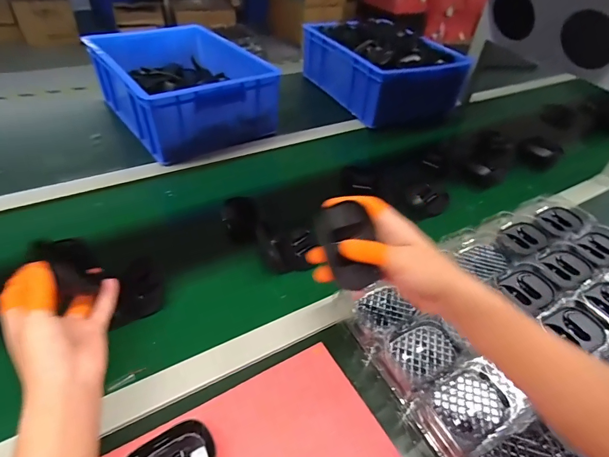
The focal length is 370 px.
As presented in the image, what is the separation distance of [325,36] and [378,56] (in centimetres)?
20.7

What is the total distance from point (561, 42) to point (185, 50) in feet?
2.895

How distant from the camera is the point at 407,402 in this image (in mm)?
414

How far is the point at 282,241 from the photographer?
615 mm

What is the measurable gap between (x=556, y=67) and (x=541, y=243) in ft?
1.594

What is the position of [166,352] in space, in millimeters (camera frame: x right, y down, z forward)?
(-177, 159, 480)

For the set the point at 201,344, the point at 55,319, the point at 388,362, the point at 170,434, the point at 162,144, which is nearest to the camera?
the point at 55,319

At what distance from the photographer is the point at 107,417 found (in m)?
0.392

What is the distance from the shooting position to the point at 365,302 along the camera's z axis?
50.5cm

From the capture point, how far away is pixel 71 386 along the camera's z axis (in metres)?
0.317

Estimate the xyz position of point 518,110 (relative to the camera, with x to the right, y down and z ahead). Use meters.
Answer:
(0.608, -0.333, 1.060)

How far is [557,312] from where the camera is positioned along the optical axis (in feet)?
1.676

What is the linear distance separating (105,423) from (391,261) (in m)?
0.338

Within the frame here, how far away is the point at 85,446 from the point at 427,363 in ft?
1.179

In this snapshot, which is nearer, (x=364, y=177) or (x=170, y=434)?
(x=170, y=434)

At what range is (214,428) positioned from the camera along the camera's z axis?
386 mm

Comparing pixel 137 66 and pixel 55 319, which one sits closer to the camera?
pixel 55 319

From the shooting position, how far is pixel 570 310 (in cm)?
51.4

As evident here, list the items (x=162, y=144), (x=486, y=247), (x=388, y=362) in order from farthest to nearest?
(x=162, y=144)
(x=486, y=247)
(x=388, y=362)

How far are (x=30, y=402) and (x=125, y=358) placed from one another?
0.157m

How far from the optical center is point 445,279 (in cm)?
34.2

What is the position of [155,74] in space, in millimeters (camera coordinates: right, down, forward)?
(-381, -393, 954)

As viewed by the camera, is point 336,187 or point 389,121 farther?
point 389,121
